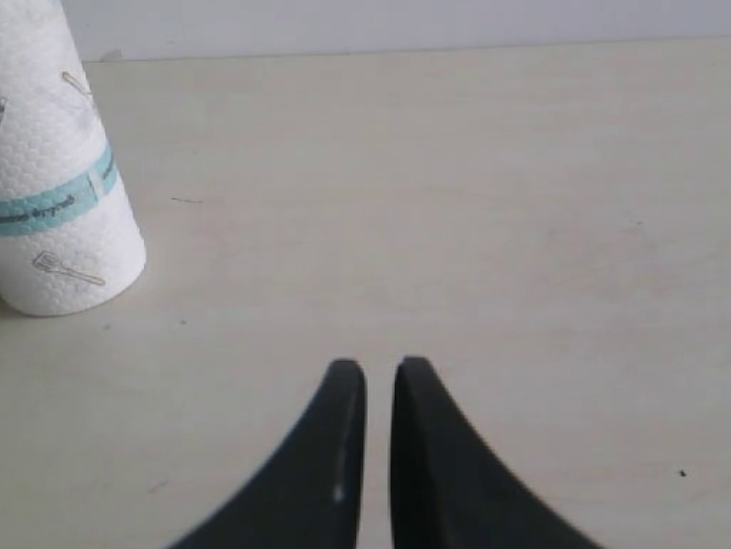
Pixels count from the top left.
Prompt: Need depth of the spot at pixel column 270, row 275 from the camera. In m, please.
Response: 0.407

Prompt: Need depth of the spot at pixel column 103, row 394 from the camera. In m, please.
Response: 0.346

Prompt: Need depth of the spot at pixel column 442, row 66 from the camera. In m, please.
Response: 0.625

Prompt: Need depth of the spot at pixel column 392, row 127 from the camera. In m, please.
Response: 0.538

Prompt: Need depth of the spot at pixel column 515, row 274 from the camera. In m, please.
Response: 0.395

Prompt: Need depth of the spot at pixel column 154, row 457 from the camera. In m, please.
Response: 0.317

